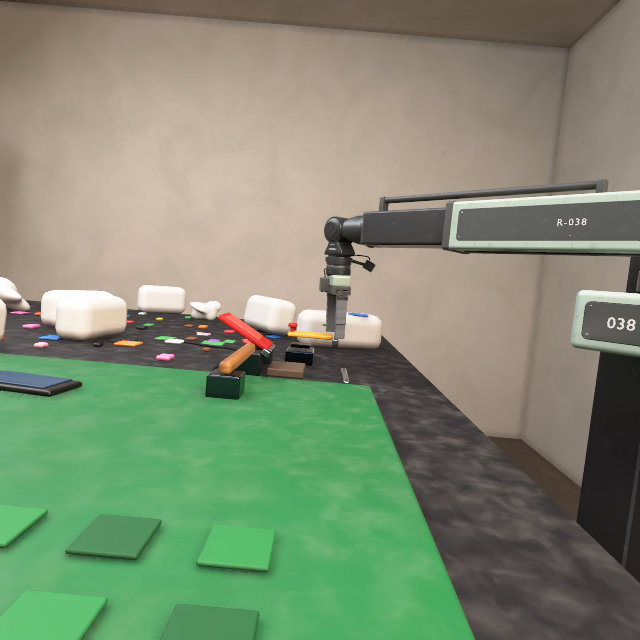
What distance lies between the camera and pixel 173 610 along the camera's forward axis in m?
0.269

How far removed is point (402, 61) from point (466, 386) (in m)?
2.181

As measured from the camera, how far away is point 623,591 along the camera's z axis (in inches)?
14.13

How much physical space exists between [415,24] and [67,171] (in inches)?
95.52

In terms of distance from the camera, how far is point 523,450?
295.3cm

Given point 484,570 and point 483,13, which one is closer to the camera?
point 484,570

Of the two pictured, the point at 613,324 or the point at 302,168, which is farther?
the point at 302,168

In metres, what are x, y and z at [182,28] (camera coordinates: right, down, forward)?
(-0.889, -1.885, 2.997)

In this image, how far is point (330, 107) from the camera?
3.025m

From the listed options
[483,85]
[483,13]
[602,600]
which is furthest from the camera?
[483,85]

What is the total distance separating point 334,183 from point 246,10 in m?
1.168

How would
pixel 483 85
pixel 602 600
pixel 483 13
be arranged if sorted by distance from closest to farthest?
pixel 602 600 → pixel 483 13 → pixel 483 85

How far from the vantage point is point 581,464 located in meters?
2.452

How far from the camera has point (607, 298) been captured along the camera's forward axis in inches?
26.68

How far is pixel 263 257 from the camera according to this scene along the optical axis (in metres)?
3.111

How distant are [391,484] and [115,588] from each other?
0.275m

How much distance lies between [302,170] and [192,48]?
105.3 cm

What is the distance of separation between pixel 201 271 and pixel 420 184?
1569 mm

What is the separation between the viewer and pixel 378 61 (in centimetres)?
299.7

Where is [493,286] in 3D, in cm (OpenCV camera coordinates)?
(116.2, -22.4, 310.5)

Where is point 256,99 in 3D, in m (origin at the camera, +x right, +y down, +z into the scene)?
(-0.415, -1.440, 3.027)

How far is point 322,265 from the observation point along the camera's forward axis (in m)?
3.110

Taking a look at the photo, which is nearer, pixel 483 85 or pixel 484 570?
pixel 484 570
